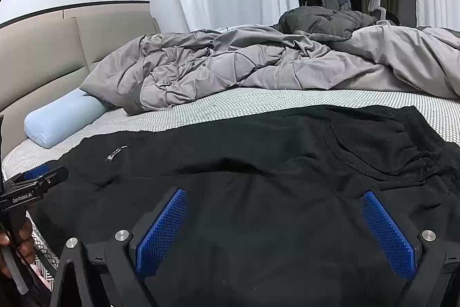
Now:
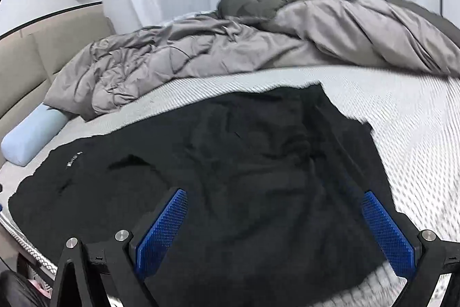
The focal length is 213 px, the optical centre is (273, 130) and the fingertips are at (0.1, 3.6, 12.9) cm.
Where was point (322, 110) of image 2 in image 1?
[427, 133]
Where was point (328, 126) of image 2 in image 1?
[440, 147]
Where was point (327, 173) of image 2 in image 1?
[455, 189]
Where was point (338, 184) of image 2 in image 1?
out of view
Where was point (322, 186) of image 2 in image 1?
[456, 202]
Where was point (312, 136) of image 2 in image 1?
[428, 156]
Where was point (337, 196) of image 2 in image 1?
out of view
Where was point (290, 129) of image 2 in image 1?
[404, 148]
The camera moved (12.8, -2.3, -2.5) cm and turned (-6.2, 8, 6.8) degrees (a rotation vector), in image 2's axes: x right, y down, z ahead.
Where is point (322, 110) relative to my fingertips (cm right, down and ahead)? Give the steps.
Match in image 1: (427, 133)
Lens distortion: too large to triangulate
Depth by eye: about 33.3 cm
Right of the camera: about 7.9 cm
Down from the camera: about -3.1 cm
From the fingertips = (right, down, depth) - fingertips = (7.9, -3.1, 33.3) - (0.1, 3.6, 12.9) = (7.8, -6.7, 20.4) cm
Between the fingers? no
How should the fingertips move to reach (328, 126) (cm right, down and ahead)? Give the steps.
Match in image 1: (440, 147)
Lens distortion: too large to triangulate
Depth by eye: about 28.8 cm
Right of the camera: about 7.7 cm
Down from the camera: about -0.5 cm
From the fingertips = (right, down, depth) - fingertips = (7.7, -0.5, 28.8) - (0.1, 3.6, 12.9) = (7.6, -4.1, 15.9) cm
Between the fingers? no
